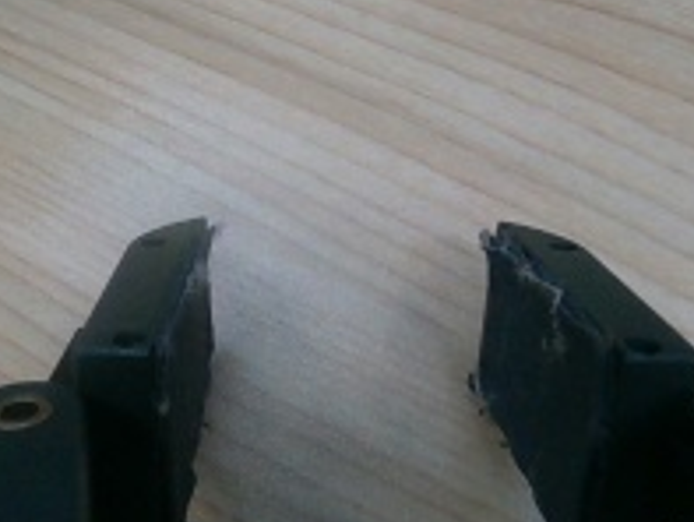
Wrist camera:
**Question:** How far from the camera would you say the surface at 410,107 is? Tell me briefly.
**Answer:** The depth of the surface at 410,107 is 139mm.

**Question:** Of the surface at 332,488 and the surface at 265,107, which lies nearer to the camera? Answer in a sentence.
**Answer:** Comparing the surface at 332,488 and the surface at 265,107, the smaller distance from the camera belongs to the surface at 332,488.

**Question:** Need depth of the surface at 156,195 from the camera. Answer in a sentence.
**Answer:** Judging by eye, the surface at 156,195 is 124mm from the camera.

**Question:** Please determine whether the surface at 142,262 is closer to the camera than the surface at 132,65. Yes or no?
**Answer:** yes

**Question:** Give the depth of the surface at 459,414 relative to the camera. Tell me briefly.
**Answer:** The camera is separated from the surface at 459,414 by 111mm.

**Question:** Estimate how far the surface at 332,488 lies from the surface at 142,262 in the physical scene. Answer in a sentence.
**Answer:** A string stretched from the surface at 142,262 to the surface at 332,488 would measure 41mm.

